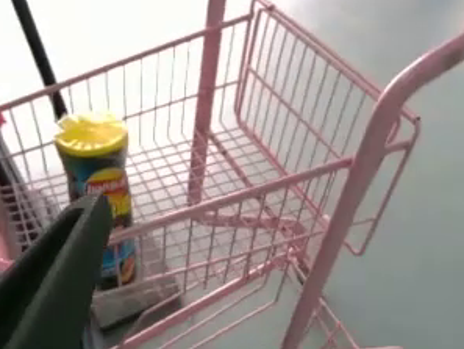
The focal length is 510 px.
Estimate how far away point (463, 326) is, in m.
1.342
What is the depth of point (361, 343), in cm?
130.8
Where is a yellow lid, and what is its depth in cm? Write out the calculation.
Location: (94, 132)
Endpoints: (58, 133), (127, 133)
Size in pixels = 127 − 58 = 69 px
Real size ≈ 6.4 cm
Distance = focal length × real size ÷ size in pixels = 510 × 6.4 ÷ 69 = 47.3 cm
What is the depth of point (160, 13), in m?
2.614
